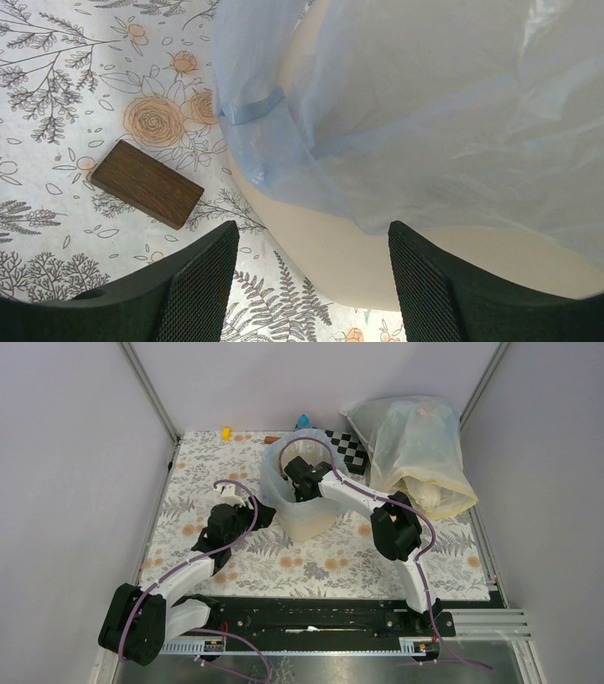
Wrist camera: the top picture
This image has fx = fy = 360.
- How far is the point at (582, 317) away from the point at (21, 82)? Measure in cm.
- Somewhere around 28.1 cm.
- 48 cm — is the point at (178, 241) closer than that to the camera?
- Yes.
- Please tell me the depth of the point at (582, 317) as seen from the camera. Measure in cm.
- 4.3 cm, roughly.
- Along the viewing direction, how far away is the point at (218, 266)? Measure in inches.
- The depth is 4.7 in.
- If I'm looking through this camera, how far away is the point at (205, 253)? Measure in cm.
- The depth is 10.7 cm.
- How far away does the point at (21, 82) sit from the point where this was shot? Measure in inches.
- Somewhere near 8.8 in.
